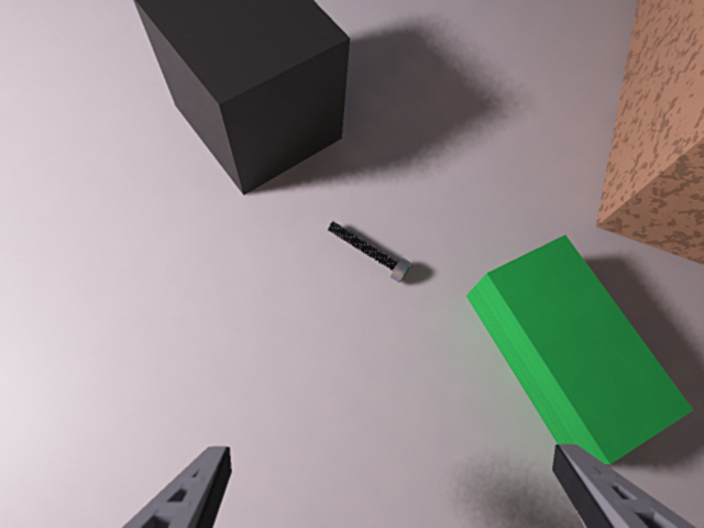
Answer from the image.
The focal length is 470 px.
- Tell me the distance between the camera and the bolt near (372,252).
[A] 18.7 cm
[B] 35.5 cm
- [A]
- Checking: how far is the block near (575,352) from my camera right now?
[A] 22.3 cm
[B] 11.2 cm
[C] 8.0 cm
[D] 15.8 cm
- [D]
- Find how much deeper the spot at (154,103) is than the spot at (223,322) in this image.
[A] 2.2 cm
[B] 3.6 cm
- [B]
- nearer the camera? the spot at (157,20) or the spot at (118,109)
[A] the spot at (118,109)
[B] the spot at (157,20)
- [B]
